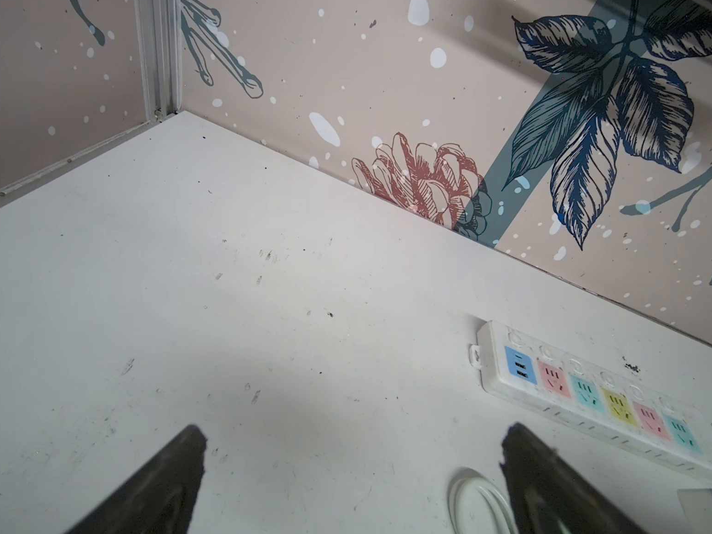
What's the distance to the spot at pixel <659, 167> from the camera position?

0.474 m

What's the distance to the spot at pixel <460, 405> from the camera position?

0.321 m

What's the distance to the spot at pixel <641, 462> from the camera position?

0.356 m

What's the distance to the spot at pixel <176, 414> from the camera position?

0.229 m

